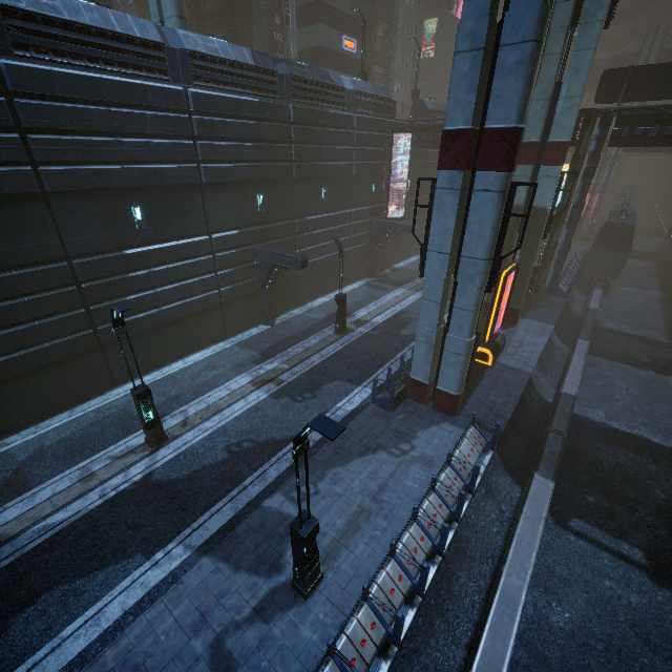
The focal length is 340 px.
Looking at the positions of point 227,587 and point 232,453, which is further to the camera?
point 232,453

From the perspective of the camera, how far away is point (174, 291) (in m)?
16.1

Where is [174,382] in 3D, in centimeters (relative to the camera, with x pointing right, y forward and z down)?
(-761, 1586, 221)

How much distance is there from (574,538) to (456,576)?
4.48 m

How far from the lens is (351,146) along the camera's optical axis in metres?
23.3

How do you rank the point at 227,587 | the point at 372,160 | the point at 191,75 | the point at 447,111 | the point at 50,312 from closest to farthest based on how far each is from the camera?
the point at 227,587
the point at 447,111
the point at 50,312
the point at 191,75
the point at 372,160

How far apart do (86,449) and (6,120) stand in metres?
11.0

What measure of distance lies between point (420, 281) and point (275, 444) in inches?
821

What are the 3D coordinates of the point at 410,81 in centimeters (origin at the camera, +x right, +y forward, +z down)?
(1044, 4738, -3590)

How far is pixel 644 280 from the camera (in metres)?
32.9

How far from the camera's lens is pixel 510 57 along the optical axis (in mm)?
8547

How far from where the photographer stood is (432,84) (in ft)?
163

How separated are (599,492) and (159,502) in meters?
15.0

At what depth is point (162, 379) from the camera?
52.7ft

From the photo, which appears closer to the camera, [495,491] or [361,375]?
[495,491]

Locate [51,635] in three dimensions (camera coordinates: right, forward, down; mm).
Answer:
(-6350, 7512, 6702)

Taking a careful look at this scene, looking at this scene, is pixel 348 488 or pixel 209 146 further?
pixel 209 146

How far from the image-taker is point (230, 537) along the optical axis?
373 inches

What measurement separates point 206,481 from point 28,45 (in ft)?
49.1

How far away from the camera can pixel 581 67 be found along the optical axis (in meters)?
15.3

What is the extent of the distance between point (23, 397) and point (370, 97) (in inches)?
1038

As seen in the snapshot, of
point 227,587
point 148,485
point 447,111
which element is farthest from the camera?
point 148,485

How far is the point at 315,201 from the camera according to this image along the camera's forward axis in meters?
22.1
